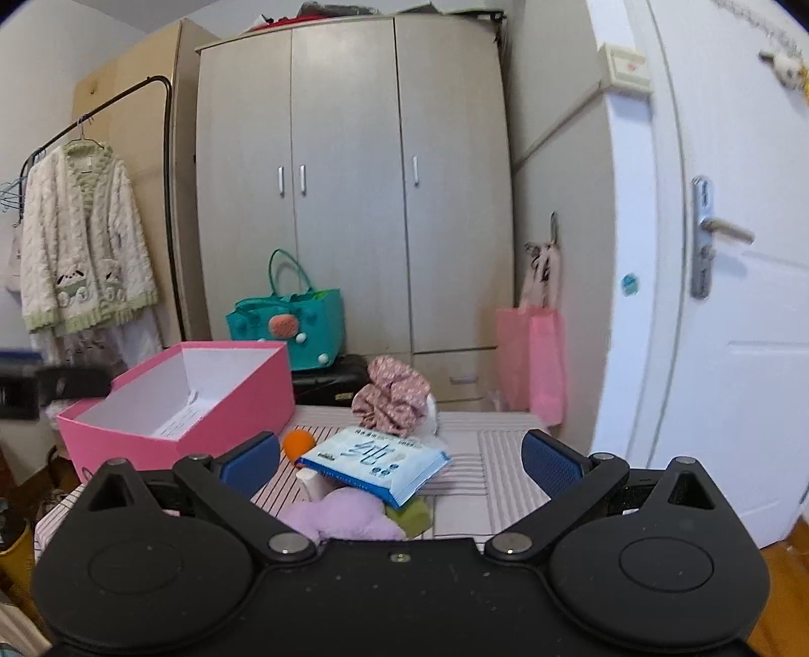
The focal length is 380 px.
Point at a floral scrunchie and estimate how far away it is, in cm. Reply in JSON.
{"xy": [392, 397], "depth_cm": 39.7}
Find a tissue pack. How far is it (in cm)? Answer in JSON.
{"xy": [374, 463], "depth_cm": 33.1}
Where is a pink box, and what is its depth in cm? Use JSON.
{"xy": [203, 400], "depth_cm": 57.4}
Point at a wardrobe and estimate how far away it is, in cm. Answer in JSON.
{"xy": [354, 177], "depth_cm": 108.8}
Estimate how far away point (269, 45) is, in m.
0.916
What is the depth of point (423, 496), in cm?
37.2
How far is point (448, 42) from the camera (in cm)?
94.1
